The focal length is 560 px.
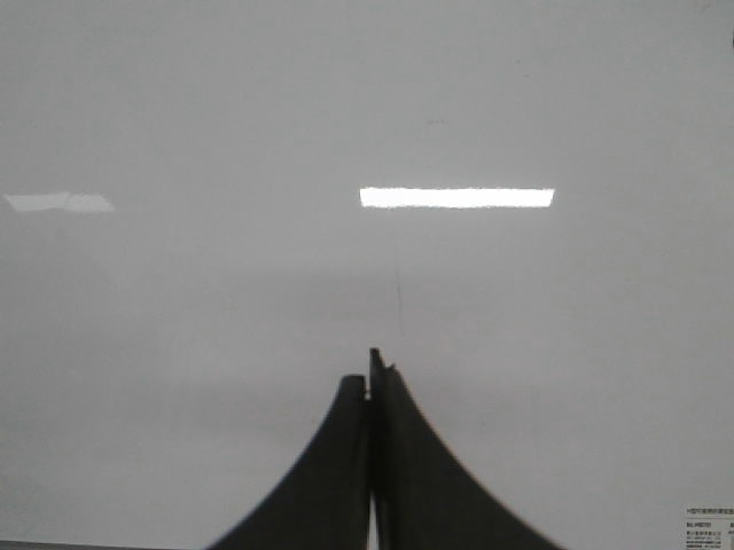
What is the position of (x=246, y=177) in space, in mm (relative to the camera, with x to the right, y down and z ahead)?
(-65, -47, 312)

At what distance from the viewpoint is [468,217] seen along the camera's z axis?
300 mm

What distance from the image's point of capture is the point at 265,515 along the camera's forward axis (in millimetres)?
68

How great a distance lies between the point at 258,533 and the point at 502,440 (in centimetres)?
26.0

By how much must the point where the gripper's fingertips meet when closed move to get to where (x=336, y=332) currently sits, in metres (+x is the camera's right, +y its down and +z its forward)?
(-0.018, 0.007, 0.191)

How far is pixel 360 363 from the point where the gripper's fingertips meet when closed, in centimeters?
19.1

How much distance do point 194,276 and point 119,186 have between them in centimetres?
6.7

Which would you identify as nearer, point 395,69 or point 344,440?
point 344,440

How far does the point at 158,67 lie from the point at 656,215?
0.915ft

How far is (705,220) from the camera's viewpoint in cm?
29.0

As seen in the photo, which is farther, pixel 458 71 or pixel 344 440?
pixel 458 71

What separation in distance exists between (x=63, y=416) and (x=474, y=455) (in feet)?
0.77

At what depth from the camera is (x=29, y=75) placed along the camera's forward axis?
32.5cm

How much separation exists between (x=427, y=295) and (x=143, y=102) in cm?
19.0

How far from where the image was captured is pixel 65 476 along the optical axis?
331 millimetres

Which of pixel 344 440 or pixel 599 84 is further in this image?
pixel 599 84

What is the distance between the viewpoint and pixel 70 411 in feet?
1.08

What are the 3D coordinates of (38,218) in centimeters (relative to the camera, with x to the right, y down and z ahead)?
(-18.7, -2.5, 32.7)

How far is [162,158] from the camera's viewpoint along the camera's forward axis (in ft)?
1.04

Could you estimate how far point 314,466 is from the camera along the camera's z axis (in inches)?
3.12

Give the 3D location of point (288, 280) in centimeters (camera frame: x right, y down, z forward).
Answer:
(-4.1, 1.0, 31.0)

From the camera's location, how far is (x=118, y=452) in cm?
32.6

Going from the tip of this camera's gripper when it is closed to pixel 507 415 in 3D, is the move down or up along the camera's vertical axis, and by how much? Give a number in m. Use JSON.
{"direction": "down", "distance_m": 0.049}

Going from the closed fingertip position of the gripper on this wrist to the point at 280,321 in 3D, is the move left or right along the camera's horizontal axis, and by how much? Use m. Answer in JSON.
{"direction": "left", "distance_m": 0.049}
